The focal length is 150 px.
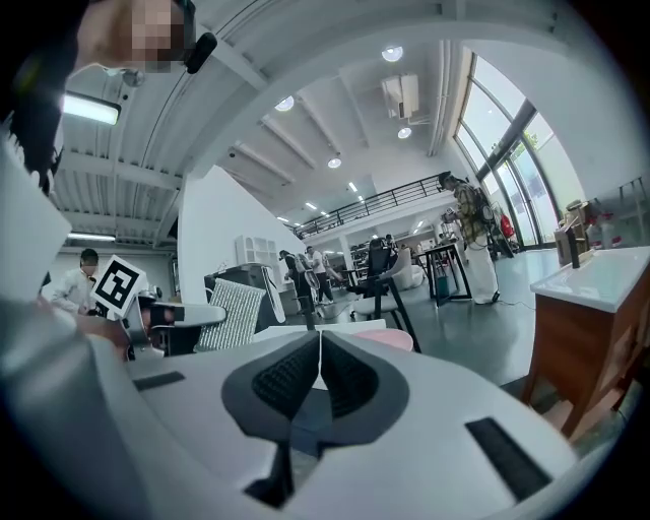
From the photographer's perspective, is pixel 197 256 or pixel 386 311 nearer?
pixel 386 311

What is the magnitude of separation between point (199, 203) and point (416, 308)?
3.29 m

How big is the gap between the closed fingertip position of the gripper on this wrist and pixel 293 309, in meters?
3.55

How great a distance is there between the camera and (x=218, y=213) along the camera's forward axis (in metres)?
2.60

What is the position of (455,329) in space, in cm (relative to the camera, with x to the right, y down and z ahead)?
(114.3, 64.3, 101.0)

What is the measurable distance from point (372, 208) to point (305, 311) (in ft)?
20.39

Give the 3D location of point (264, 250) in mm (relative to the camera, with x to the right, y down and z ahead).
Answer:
(-1344, -124, 3327)

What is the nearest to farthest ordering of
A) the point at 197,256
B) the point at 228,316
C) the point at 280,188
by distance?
the point at 228,316 < the point at 197,256 < the point at 280,188

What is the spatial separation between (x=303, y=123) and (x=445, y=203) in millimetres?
5892

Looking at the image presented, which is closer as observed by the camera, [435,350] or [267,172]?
[435,350]

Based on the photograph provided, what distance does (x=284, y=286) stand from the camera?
3313 mm

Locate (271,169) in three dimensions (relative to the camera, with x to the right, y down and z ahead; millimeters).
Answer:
(-2103, -3492, 5503)

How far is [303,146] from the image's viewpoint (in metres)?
5.24

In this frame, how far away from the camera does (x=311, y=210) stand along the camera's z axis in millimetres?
7028

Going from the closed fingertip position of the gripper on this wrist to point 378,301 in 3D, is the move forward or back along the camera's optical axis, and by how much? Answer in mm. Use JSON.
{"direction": "forward", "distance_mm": 812}

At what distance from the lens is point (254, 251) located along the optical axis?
303.3cm

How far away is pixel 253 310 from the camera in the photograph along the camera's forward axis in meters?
0.23

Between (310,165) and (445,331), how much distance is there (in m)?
6.93

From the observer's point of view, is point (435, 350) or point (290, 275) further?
point (290, 275)

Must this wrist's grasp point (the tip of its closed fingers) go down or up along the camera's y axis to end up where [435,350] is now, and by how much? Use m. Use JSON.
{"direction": "down", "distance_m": 0.640}

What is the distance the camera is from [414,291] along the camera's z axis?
267.9 cm

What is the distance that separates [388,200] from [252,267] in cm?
572.6

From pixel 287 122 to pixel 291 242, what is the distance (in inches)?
162.76

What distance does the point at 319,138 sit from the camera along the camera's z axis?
16.455ft

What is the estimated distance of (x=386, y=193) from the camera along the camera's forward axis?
18.463ft

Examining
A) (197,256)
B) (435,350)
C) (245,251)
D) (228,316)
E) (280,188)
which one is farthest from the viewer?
(280,188)

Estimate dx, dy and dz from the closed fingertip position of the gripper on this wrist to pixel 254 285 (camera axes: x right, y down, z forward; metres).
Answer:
(-0.766, 0.282, 1.492)
